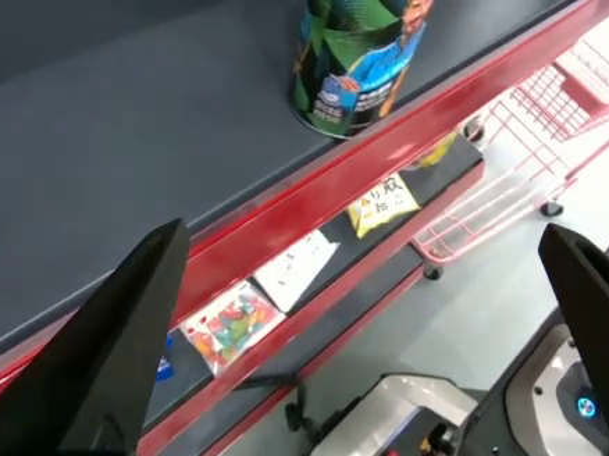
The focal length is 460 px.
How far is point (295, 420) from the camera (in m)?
1.058
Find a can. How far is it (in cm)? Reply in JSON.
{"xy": [359, 34], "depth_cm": 22.7}
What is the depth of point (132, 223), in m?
0.234
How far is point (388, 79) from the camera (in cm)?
25.8
